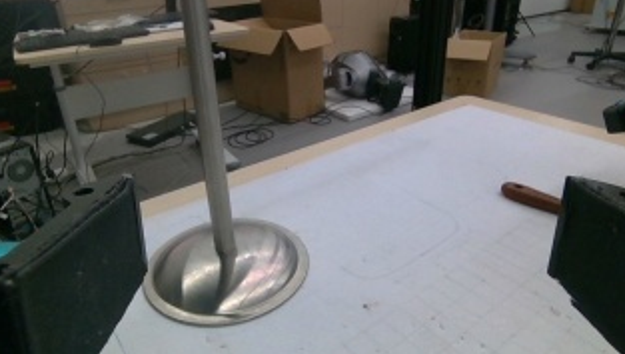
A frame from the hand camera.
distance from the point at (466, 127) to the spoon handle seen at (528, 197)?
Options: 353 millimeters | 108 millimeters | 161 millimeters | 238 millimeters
238 millimeters
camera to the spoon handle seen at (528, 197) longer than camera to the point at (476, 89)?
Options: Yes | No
No
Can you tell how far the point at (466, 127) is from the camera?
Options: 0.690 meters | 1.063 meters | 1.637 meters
0.690 meters
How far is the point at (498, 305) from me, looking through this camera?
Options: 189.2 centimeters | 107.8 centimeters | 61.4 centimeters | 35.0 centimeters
35.0 centimeters
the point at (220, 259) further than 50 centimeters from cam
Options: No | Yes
No
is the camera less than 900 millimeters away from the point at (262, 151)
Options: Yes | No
No
